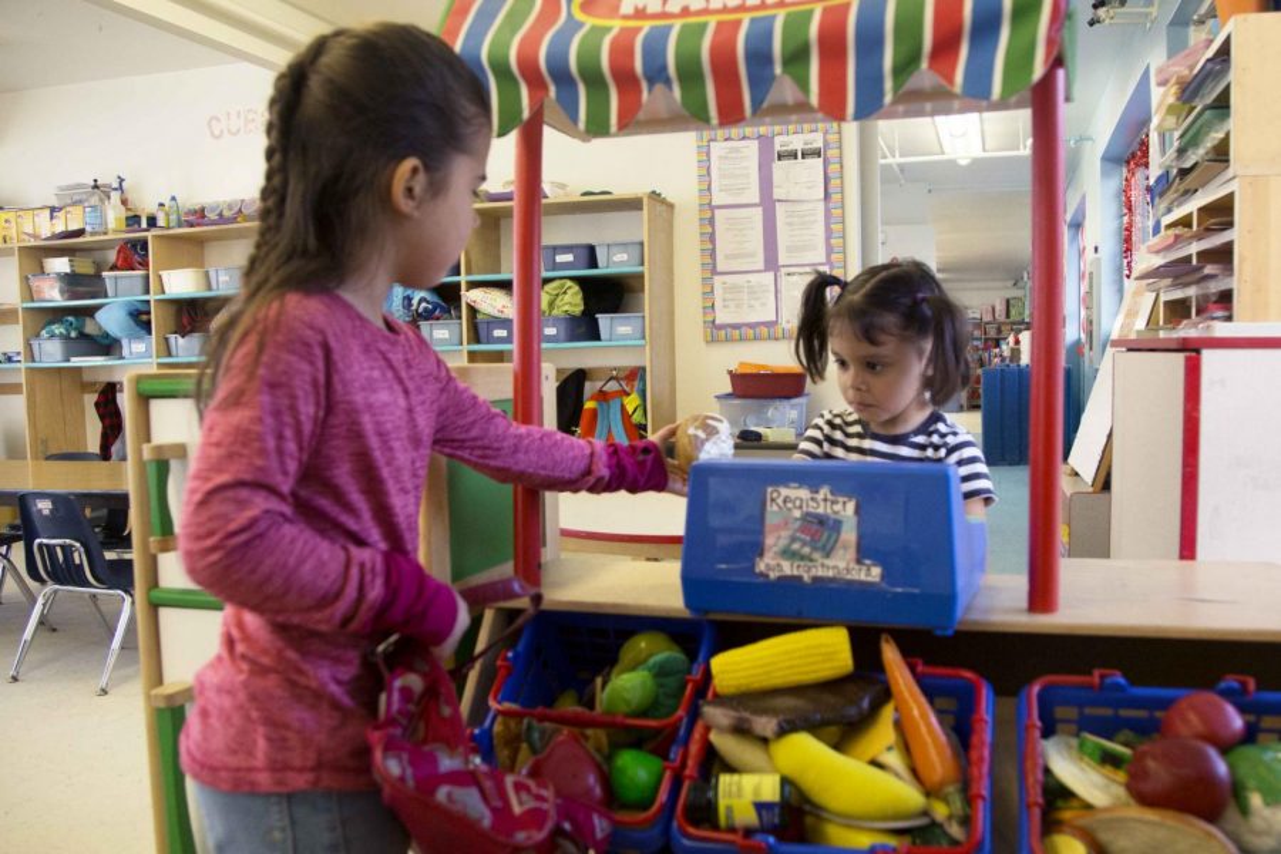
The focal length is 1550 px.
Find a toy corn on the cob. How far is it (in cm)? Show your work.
Pixel: (784, 661)
Edge pixels: (712, 676), (850, 649)
Apparent size = √((850 − 712)² + (676 − 649)²) = 141 px
True size ≈ 14.2 cm
Distance = focal length × true size / apparent size = 1550 × 14.2 / 141 = 156.1 cm
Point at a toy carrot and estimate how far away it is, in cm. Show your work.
Pixel: (921, 728)
Edge pixels: (881, 635), (951, 803)
Apparent size = √((951 − 881)² + (803 − 635)²) = 182 px
True size ≈ 17.5 cm
Distance = focal length × true size / apparent size = 1550 × 17.5 / 182 = 149.0 cm
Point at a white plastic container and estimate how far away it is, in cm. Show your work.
Pixel: (763, 412)
Edge pixels: (720, 409), (804, 414)
Apparent size = √((804 − 720)² + (414 − 409)²) = 84 px
True size ≈ 24.8 cm
Distance = focal length × true size / apparent size = 1550 × 24.8 / 84 = 457.6 cm
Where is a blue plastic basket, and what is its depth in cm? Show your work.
Pixel: (584, 659)
Edge pixels: (496, 679), (712, 648)
Apparent size = √((712 − 496)² + (679 − 648)²) = 218 px
True size ≈ 24.8 cm
Distance = focal length × true size / apparent size = 1550 × 24.8 / 218 = 176.3 cm
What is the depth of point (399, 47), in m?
1.352
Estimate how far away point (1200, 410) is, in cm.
244.2
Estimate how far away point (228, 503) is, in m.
1.250
